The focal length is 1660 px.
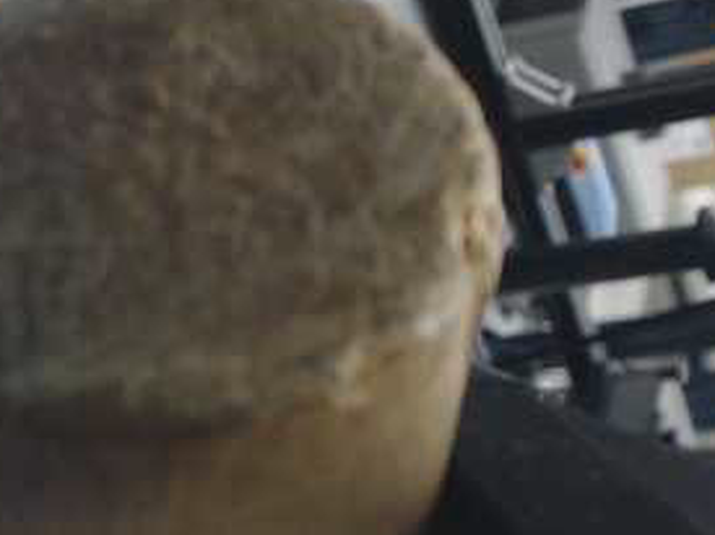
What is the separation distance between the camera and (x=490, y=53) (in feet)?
2.842

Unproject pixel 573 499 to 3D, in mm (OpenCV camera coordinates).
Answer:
(14, 15, 113)

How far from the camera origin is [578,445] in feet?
0.411

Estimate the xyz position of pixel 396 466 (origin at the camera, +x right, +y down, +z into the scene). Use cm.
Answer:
(0.2, 1.1, 9.4)

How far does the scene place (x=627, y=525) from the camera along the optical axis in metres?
0.109

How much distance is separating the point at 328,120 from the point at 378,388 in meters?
0.017

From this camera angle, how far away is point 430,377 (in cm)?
9.1

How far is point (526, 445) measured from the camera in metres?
0.125

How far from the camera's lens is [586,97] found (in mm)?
887

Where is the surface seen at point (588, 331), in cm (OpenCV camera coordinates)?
(12.5, 3.5, 93.2)

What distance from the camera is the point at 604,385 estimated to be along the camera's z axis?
3.139ft

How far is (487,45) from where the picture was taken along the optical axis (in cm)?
86.4

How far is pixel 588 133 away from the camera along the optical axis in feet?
2.910
